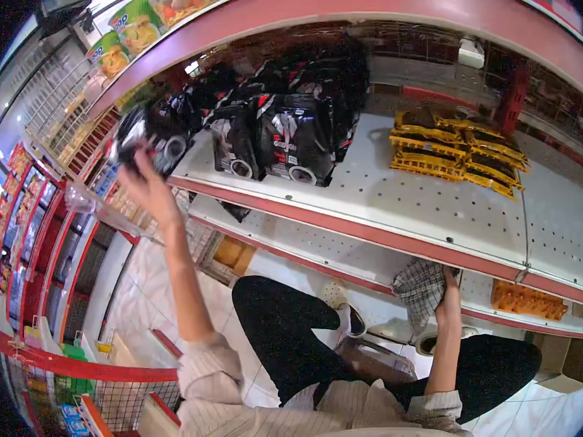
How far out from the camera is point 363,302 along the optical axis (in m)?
0.81

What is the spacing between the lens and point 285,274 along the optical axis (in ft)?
3.08

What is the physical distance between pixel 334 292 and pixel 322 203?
24.05 inches

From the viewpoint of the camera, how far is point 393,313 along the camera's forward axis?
2.464ft

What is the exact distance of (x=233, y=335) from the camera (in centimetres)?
99.3

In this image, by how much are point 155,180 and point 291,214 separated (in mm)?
201

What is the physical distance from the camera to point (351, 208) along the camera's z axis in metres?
0.27

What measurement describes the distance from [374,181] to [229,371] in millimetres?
336

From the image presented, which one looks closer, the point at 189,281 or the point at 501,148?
the point at 501,148

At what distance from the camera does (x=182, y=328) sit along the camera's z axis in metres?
0.32

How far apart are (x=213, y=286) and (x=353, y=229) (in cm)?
112.9

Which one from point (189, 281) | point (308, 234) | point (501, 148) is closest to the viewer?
point (501, 148)

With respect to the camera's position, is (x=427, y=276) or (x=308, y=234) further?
(x=308, y=234)

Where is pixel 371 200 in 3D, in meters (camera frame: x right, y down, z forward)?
(0.097, -0.022, 0.261)

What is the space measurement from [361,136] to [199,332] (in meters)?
0.41

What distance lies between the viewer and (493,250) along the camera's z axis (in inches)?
7.02

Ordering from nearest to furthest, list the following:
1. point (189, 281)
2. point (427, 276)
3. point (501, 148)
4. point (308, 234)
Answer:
point (501, 148), point (189, 281), point (427, 276), point (308, 234)

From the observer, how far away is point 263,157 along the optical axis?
295 mm

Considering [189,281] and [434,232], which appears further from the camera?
[189,281]

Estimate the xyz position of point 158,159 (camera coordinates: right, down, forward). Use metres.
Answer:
(-0.191, -0.084, 0.270)

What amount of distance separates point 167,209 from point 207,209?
440mm

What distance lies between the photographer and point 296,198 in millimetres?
295

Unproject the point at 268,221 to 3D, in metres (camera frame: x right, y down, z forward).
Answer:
(-0.065, 0.009, 0.627)
